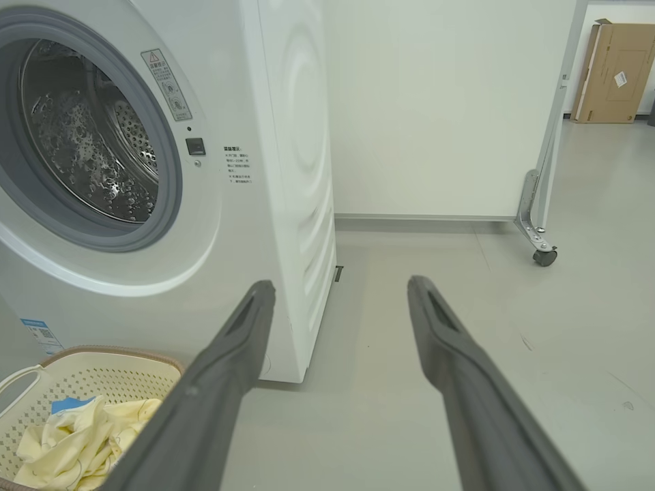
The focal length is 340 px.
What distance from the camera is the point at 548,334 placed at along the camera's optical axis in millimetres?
733

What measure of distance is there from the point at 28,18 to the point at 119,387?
58.0 centimetres

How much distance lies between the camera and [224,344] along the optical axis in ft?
0.284

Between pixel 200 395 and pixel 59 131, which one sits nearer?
pixel 200 395

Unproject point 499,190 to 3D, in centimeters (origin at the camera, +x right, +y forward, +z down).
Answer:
(54.0, 104.0, -17.1)

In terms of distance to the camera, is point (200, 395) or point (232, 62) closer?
point (200, 395)

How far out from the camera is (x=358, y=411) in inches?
24.30

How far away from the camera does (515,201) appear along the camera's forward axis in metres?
1.054

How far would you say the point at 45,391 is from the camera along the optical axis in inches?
22.81

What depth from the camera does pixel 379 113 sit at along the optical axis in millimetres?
965

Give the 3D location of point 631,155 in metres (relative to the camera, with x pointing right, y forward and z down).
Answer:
(1.652, 1.732, -0.492)

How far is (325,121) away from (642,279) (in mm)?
930

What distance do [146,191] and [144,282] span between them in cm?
15.6

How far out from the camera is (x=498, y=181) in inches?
40.42

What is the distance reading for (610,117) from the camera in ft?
7.838

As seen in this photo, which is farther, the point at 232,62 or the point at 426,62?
the point at 426,62

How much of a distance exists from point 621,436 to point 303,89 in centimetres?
78.0
